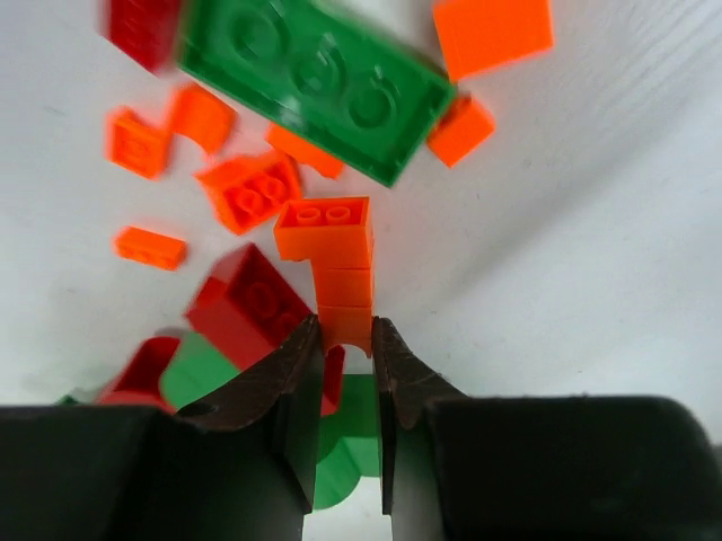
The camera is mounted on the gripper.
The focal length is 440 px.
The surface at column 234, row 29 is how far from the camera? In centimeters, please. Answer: 10.4cm
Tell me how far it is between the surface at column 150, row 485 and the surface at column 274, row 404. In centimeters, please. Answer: 4.5cm
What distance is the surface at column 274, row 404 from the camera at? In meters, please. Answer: 0.076m
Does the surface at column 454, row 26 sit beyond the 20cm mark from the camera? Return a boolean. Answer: false
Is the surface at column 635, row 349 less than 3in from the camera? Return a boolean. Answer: false
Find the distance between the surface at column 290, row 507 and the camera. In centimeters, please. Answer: 6.6cm
